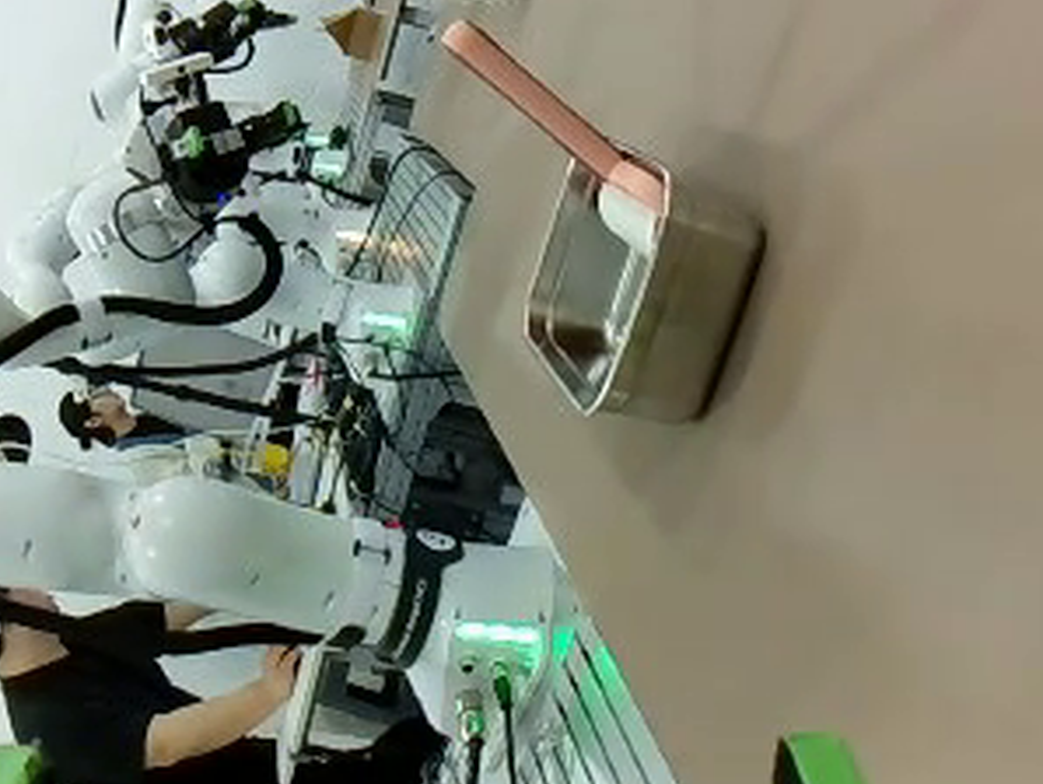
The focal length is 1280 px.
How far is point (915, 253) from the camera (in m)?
0.467
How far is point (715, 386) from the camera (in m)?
0.612
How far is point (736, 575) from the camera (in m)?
0.549
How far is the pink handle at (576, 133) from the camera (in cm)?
63.5
